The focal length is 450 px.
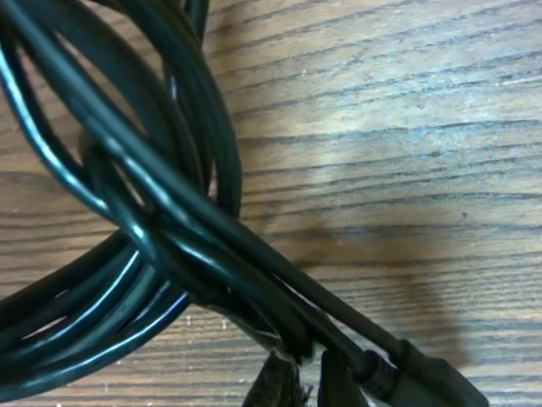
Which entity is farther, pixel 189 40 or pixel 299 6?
pixel 299 6

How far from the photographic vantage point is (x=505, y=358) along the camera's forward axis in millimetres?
130

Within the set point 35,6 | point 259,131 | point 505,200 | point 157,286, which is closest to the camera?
point 35,6

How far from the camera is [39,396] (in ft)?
0.57

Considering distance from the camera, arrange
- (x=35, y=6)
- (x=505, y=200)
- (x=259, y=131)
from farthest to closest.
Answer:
1. (x=259, y=131)
2. (x=505, y=200)
3. (x=35, y=6)

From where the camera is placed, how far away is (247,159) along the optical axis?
0.15 metres

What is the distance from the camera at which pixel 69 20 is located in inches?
3.10

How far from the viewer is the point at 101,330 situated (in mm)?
104

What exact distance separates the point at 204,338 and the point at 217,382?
0.051ft

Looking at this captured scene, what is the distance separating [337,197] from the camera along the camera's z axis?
0.472 ft

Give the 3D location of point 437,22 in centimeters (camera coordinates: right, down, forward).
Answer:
(5.2, -5.7, 13.5)

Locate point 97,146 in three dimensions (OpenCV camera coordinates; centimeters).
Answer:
(-3.2, -1.1, 8.7)

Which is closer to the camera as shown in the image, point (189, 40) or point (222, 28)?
point (189, 40)

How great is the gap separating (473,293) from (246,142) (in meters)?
0.09

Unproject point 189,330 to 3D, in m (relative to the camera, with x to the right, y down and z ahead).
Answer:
(-0.028, 0.044, 0.158)

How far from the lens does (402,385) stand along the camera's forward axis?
0.357 ft

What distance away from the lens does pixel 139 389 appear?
0.534 feet

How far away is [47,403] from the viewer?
17.3 cm

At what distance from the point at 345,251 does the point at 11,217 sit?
0.12m

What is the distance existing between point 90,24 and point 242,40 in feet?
0.26

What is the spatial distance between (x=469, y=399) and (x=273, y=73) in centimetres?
11.5

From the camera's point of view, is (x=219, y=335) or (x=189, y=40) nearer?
(x=189, y=40)

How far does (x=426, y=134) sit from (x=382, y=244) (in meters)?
0.04
